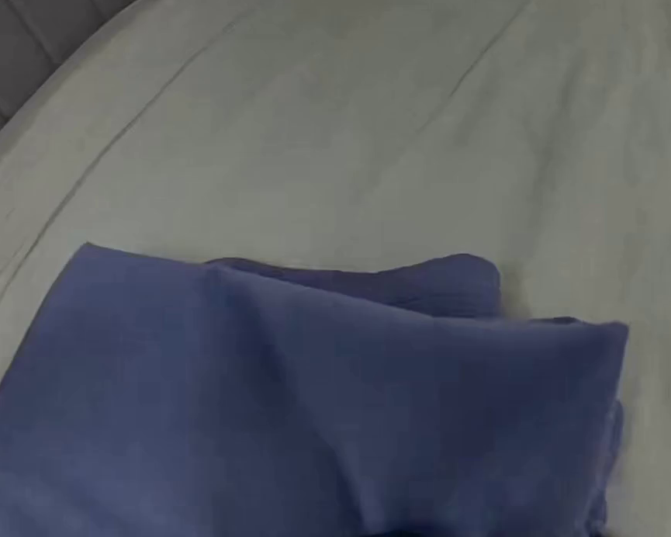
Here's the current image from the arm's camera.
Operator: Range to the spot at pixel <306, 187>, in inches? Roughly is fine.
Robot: 8 inches
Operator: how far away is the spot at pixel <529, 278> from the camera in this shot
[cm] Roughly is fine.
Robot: 14 centimetres
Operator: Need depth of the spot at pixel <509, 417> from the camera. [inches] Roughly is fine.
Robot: 5 inches
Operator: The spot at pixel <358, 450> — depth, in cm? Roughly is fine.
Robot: 13 centimetres
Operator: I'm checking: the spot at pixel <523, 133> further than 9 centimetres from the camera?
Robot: yes
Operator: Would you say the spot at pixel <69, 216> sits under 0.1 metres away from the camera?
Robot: no
